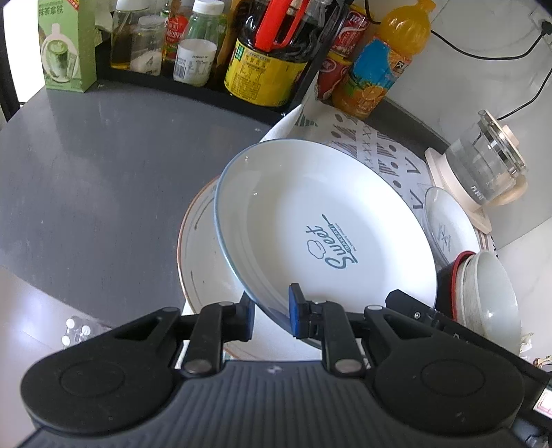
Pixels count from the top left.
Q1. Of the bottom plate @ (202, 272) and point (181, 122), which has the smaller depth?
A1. the bottom plate @ (202, 272)

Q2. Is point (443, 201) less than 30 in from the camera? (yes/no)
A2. yes

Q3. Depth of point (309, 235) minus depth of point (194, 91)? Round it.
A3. approximately -4 in

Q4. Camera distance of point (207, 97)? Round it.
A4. approximately 13 in

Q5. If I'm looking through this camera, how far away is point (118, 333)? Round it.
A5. approximately 3 in

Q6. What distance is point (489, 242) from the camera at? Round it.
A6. approximately 19 in

